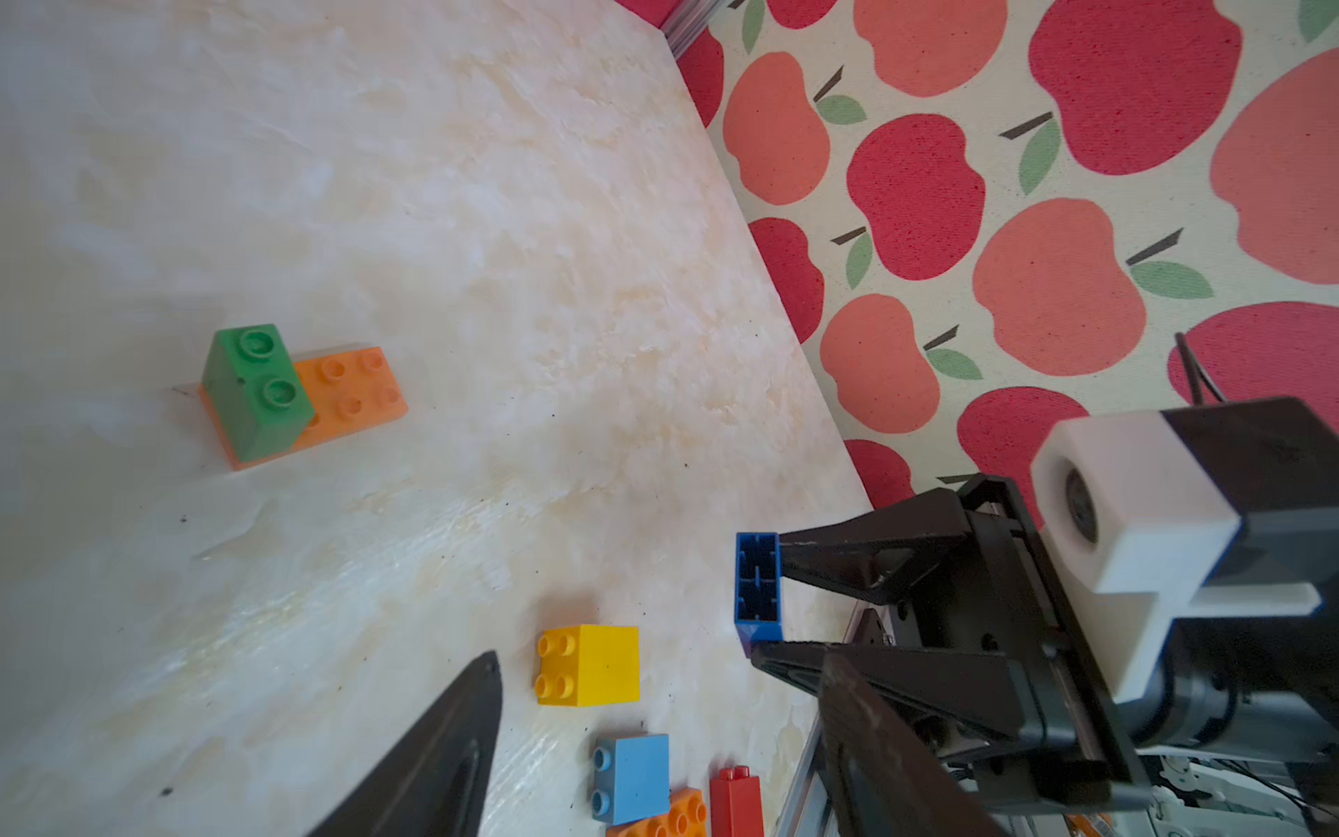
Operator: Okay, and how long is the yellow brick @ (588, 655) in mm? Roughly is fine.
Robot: 48
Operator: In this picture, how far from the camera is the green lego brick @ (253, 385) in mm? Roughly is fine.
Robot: 147
